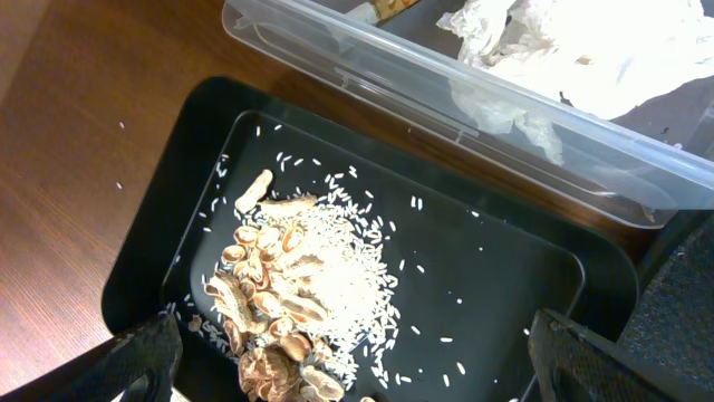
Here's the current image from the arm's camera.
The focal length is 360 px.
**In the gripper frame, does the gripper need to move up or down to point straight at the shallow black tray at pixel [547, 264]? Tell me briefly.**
Move the gripper down.

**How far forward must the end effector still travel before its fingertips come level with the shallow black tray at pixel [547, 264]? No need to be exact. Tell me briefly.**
4 in forward.

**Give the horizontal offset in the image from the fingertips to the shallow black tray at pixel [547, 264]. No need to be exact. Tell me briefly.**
From here, 4 in to the right.

